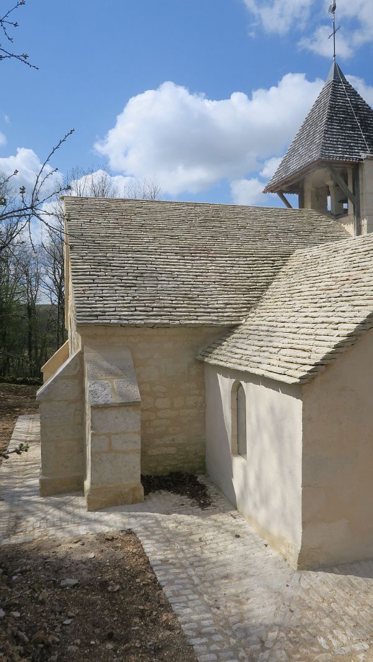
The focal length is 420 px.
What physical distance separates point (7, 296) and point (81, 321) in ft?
39.8

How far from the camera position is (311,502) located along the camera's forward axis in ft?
16.8

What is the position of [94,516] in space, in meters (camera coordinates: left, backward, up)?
(1.50, -6.85, -3.04)

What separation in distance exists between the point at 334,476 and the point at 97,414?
3785mm

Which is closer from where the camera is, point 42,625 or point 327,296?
point 42,625

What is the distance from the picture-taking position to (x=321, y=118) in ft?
46.9

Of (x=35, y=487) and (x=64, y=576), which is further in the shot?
(x=35, y=487)

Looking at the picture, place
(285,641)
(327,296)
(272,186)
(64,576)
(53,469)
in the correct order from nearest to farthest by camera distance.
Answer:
1. (285,641)
2. (64,576)
3. (327,296)
4. (53,469)
5. (272,186)

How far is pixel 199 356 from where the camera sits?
838 cm

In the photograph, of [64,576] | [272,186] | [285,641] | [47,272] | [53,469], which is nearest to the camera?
[285,641]

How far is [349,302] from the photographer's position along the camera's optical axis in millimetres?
5809

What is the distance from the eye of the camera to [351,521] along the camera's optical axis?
530cm

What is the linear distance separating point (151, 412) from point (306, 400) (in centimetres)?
398

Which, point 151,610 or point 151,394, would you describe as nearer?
point 151,610

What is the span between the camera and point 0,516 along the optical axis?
6.91m

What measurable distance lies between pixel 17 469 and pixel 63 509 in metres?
2.70

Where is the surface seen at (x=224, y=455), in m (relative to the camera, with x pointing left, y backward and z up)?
(-0.69, -7.62, -2.27)

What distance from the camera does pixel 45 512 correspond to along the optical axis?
7062 mm

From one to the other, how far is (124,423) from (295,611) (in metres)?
3.72

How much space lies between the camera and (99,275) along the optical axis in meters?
8.84

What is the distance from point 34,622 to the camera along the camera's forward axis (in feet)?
13.8

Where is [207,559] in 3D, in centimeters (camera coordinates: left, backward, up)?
(-28, -554, -303)

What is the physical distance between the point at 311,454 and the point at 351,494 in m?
0.81
